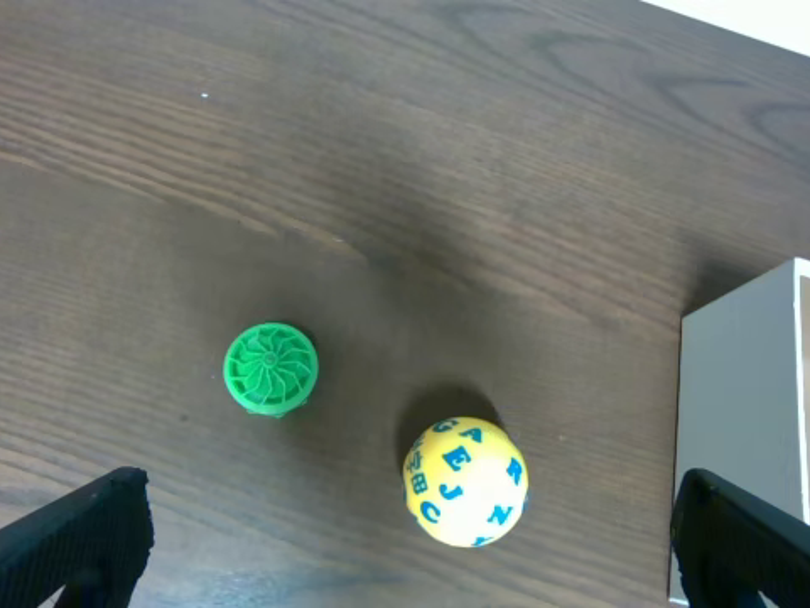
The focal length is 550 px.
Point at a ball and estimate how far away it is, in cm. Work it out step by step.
Position in the image: (464, 470)
Opposite edges: (465, 418), (465, 546)
Size in the image = 546 - 418 = 128 px
Physical size ≈ 6.2 cm
Distance from the camera = focal length × physical size / size in the image = 550 × 6.2 / 128 = 26.6 cm
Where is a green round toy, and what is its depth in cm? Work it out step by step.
Position in the image: (270, 362)
Opposite edges: (249, 411), (291, 326)
Size in the image = √((291 - 249)² + (411 - 326)²) = 95 px
Physical size ≈ 5.2 cm
Distance from the camera = focal length × physical size / size in the image = 550 × 5.2 / 95 = 30.1 cm
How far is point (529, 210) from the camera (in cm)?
40.7
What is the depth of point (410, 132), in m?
0.416
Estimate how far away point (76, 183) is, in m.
0.354
